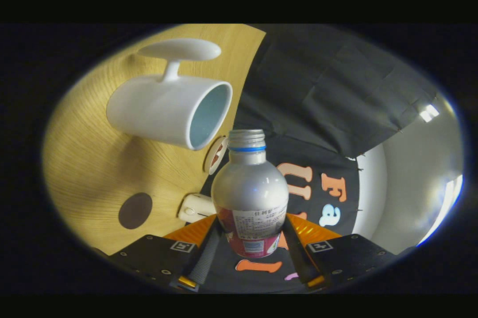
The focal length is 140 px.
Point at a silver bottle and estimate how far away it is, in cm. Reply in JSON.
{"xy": [249, 187], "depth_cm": 9.7}
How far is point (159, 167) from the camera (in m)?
0.268
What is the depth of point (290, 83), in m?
0.707
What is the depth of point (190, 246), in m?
0.072
